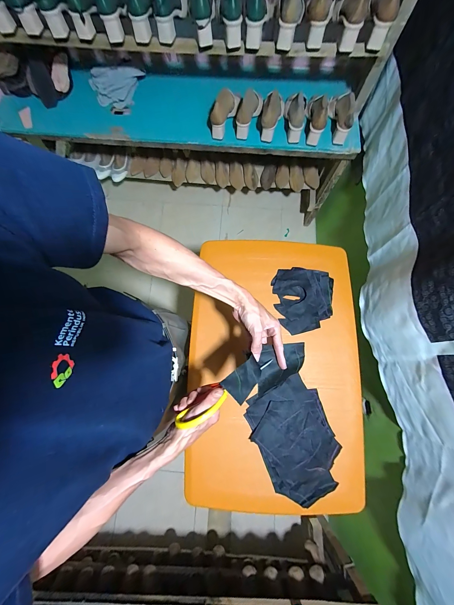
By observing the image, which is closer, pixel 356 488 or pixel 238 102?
pixel 356 488

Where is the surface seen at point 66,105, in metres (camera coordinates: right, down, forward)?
(-0.739, -0.909, 1.096)

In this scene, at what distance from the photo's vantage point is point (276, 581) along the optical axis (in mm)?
810

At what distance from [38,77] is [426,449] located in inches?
76.72

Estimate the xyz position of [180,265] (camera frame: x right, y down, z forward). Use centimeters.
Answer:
(-8.1, -6.5, 41.7)

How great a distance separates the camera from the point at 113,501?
1.186 ft

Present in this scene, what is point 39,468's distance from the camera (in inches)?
7.50

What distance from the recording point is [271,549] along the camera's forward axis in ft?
3.627

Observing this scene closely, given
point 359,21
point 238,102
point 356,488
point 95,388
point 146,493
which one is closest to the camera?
point 95,388

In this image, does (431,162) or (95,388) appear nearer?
(95,388)

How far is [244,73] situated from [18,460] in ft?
4.963

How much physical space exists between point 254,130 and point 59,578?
73.44 inches

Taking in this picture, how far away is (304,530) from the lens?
1.124 meters

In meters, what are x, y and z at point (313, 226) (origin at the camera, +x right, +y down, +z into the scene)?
(0.601, -0.524, 1.636)

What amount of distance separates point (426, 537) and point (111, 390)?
32.80 inches

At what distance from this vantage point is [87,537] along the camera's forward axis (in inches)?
13.34

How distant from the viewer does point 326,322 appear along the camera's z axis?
2.312 ft

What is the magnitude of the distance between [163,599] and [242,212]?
182.5cm

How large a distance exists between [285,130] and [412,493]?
53.14 inches

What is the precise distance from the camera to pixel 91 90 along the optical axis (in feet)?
3.494

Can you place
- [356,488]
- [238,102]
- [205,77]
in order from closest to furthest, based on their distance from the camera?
[356,488]
[238,102]
[205,77]

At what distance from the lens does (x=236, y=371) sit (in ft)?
1.460

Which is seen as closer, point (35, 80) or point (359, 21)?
point (359, 21)
